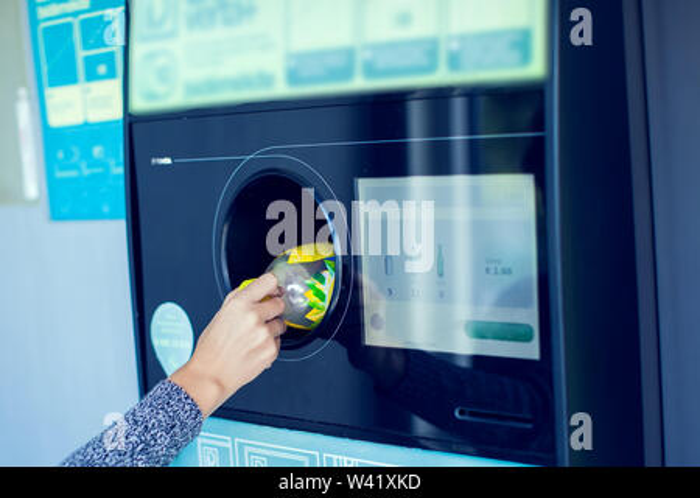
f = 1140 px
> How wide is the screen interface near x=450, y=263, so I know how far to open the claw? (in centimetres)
Close to 20.3cm.
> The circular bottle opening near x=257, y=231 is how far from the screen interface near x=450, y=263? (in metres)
Straight line: 0.223m.
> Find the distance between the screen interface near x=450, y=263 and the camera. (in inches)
Roughly 37.0in from the viewpoint.
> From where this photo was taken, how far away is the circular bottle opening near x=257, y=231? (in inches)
Looks like 42.6in.
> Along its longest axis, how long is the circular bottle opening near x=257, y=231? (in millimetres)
Somewhere around 163mm.
